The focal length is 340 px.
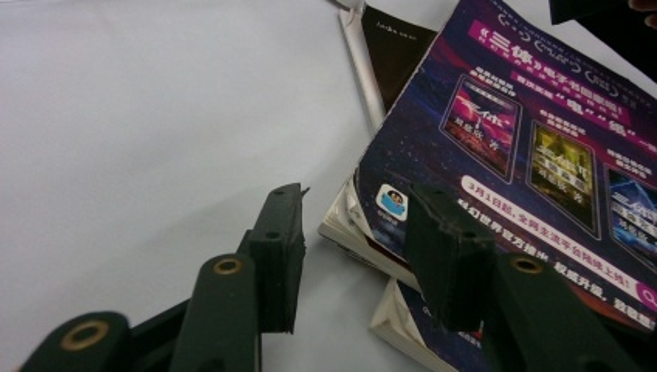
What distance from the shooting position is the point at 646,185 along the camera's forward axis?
0.576 feet

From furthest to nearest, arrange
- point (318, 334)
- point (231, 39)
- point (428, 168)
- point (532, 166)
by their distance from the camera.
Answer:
point (231, 39), point (532, 166), point (428, 168), point (318, 334)

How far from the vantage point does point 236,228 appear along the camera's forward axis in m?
0.124

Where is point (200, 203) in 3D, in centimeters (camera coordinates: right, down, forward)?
(-4.7, 0.7, 12.5)

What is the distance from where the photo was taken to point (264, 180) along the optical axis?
0.139 meters

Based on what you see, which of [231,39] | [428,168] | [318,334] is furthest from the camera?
[231,39]

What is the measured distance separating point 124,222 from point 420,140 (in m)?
0.116

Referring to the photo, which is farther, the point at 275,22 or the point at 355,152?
the point at 275,22

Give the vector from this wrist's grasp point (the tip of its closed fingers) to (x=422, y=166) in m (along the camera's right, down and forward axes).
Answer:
(0.028, -0.015, 0.020)

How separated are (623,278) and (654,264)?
0.022 m

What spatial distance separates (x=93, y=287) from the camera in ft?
0.329

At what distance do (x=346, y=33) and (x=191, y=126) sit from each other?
0.390 ft

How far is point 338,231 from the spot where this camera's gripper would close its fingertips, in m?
0.010

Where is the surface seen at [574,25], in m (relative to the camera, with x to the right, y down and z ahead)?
(0.259, -0.169, 0.351)

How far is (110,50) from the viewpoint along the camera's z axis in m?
0.150

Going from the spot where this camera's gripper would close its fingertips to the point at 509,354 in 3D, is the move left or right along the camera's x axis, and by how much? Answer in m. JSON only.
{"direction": "right", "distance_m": 0.023}

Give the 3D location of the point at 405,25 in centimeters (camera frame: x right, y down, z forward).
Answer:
(5.1, -10.6, 22.0)

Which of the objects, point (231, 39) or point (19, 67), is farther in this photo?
point (231, 39)

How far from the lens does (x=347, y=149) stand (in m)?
0.163

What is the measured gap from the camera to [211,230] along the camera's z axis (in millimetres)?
121

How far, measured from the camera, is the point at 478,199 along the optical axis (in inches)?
5.35

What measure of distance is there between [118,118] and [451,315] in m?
0.137

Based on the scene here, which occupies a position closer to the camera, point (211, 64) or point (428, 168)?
point (428, 168)

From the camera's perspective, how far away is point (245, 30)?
18.7cm

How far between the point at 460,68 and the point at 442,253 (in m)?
0.140

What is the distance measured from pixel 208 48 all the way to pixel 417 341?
16.2 cm

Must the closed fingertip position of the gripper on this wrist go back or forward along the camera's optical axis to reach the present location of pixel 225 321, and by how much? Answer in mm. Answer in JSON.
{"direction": "back", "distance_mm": 61}
